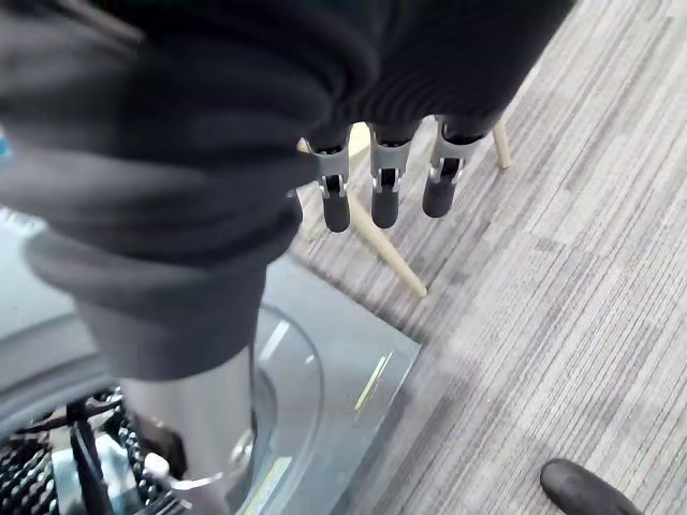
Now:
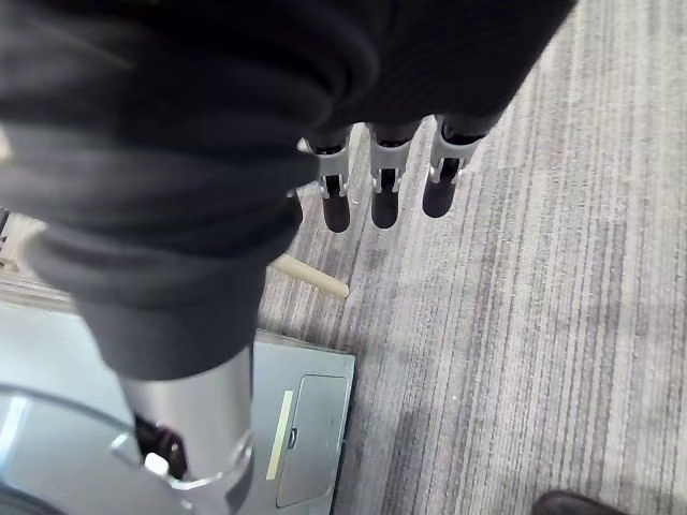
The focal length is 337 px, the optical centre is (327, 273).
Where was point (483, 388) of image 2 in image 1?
[510, 403]
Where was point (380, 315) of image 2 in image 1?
[447, 323]
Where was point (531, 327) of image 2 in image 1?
[563, 375]
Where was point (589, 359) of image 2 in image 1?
[595, 412]
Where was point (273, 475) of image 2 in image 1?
[357, 405]
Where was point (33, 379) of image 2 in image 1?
[291, 302]
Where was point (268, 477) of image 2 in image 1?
[354, 405]
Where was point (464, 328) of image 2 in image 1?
[511, 357]
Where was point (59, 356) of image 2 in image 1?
[303, 292]
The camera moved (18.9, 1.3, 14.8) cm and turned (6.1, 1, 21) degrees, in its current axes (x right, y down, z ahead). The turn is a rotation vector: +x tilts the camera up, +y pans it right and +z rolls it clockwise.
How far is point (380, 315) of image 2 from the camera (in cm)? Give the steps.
Same point in image 1: (447, 323)
Lens distortion: small
Without the rotation = (447, 323) rotated by (-6.1, -1, -21) degrees = (459, 313)
Parallax in x = 459 - 380 = 79 px
Pixels from centre = 459 - 327 = 132 px
Depth = (focal length * move right - pixels from centre * move ahead) / parallax = (337 * 18.9 - 132 * 14.8) / 79 = (6369.3 - 1953.6) / 79 = 4415.7 / 79 = 55.9 cm
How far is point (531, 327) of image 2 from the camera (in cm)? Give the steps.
Same point in image 1: (563, 375)
Lens distortion: small
Without the rotation = (563, 375) rotated by (-6.1, -1, -21) degrees = (587, 320)
Parallax in x = 587 - 531 = 56 px
Pixels from centre = 587 - 327 = 260 px
Depth = (focal length * move right - pixels from centre * move ahead) / parallax = (337 * 18.9 - 260 * 14.8) / 56 = (6369.3 - 3848) / 56 = 2521.3 / 56 = 45.0 cm
